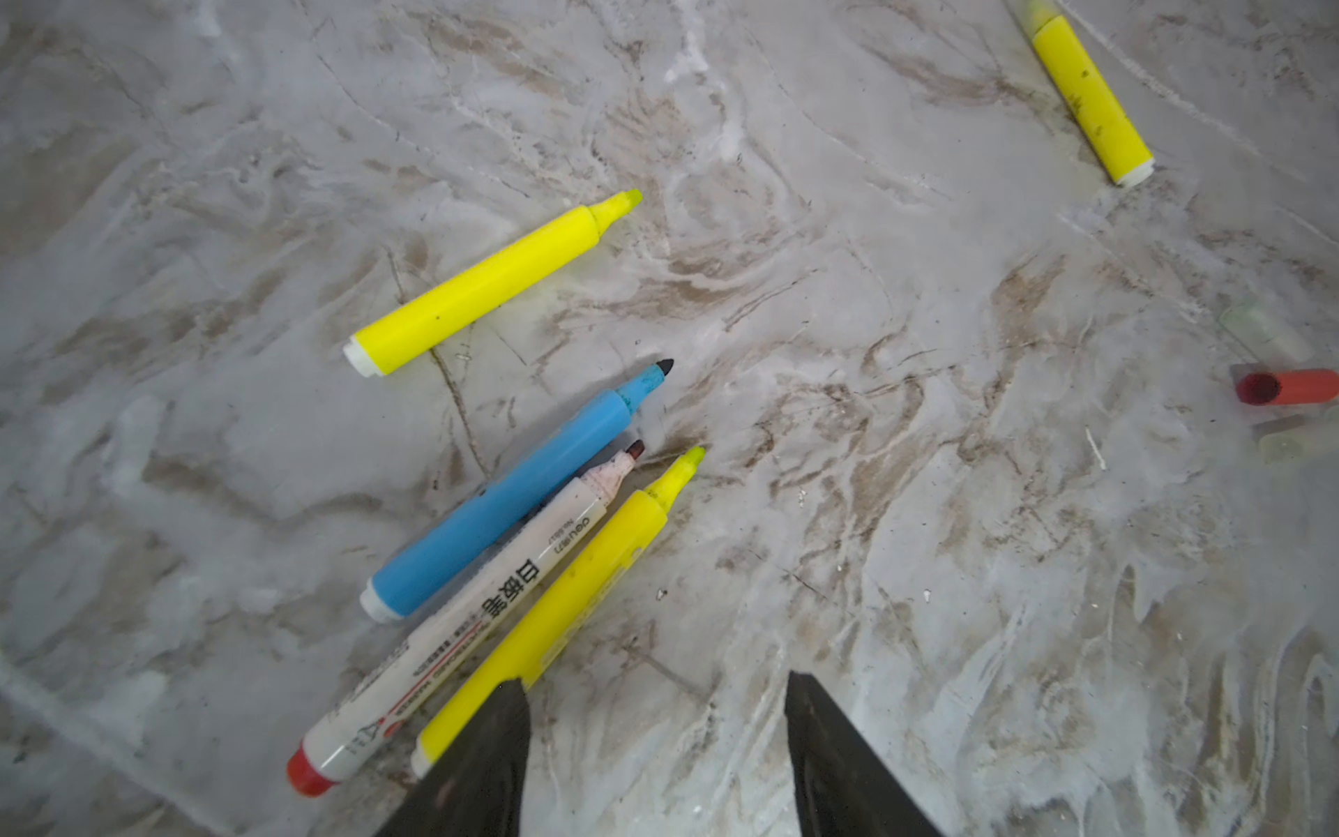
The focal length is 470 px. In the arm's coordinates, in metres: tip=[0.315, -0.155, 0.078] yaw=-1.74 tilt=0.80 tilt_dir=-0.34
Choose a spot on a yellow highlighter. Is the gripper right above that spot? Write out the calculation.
Yellow highlighter: at (566, 601)
Going straight down, the gripper lands at: (623, 671)
Offset right in the image ≈ -0.019 m
Offset up in the image ≈ 0.020 m
Image right, in the arm's axes = (cos(yaw), sin(yaw)) = (cos(-1.74), sin(-1.74)) = (-0.168, -0.986)
Image up, in the arm's axes = (-sin(yaw), cos(yaw)) = (0.986, -0.168)
Move = offset right * image right + offset up * image up = -0.019 * (-0.168, -0.986) + 0.020 * (0.986, -0.168) = (0.023, 0.015) m
Goal = tip + move = (0.315, -0.155) + (0.023, 0.015) = (0.338, -0.140) m
Distance to move = sqrt(0.023^2 + 0.015^2) = 0.027 m
Lined up (within 0.02 m)? 0.027 >= 0.02, so no
